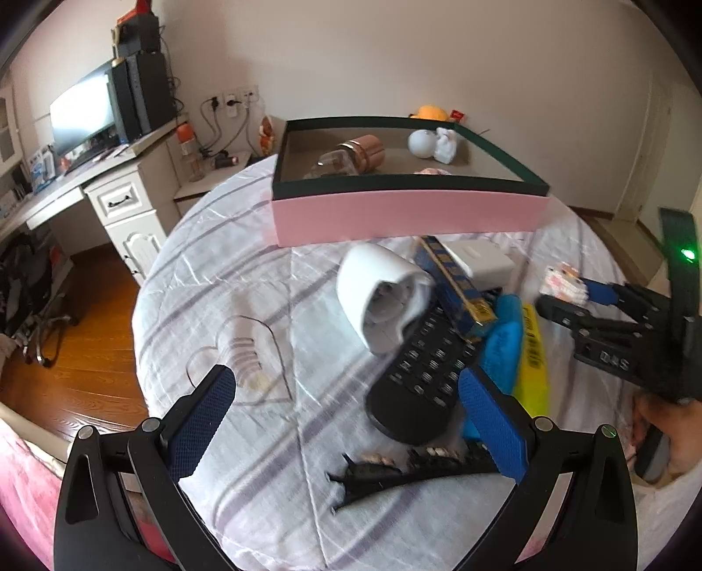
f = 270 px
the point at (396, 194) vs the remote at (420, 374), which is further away the point at (396, 194)
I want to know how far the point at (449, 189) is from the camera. 20.7 cm
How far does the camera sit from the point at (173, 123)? 84.8 cm
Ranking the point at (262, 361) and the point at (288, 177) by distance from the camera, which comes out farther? the point at (288, 177)
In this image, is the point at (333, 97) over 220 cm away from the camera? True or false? false
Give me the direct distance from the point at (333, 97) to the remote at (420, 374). 133.1 cm
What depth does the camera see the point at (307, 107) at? 107.6 cm
